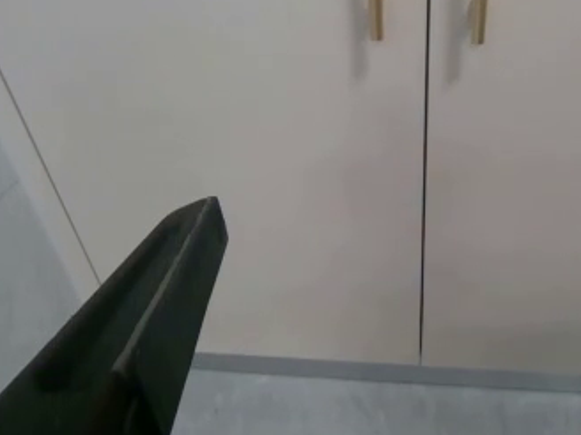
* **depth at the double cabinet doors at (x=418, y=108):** 51.2 cm
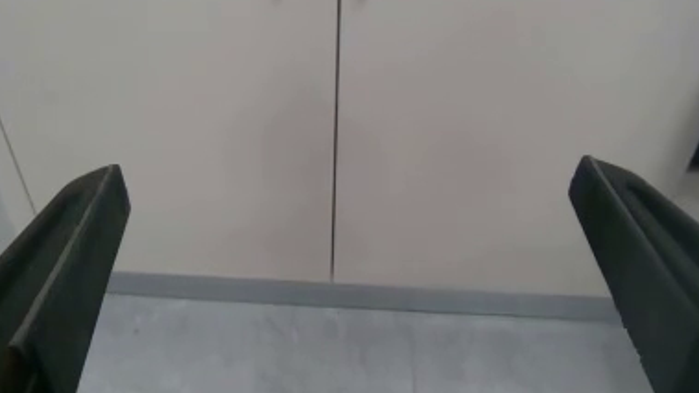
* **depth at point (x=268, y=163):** 71.6 cm
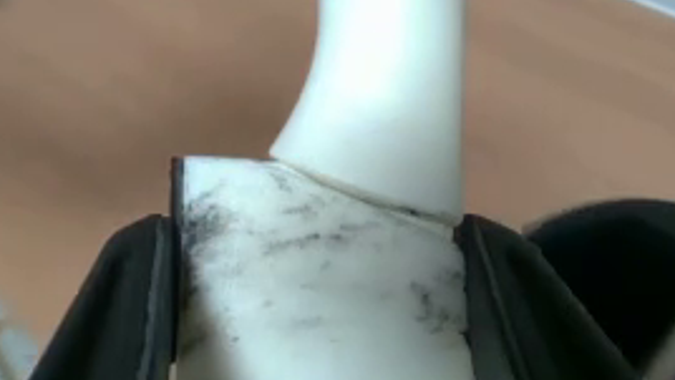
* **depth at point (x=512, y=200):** 58.5 cm
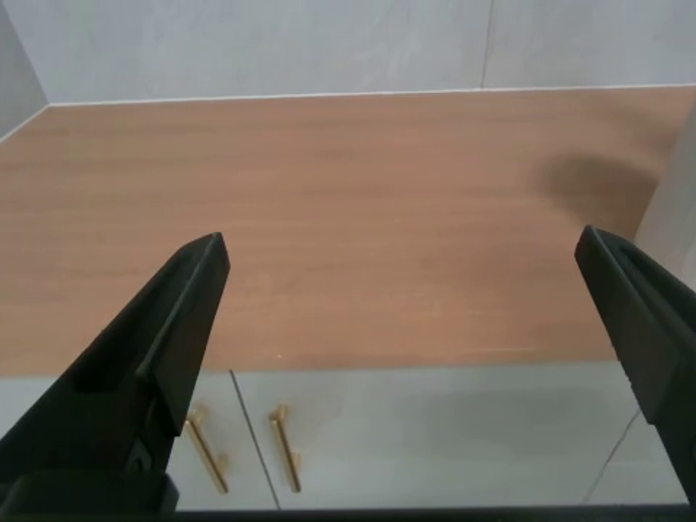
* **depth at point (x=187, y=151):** 65.7 cm
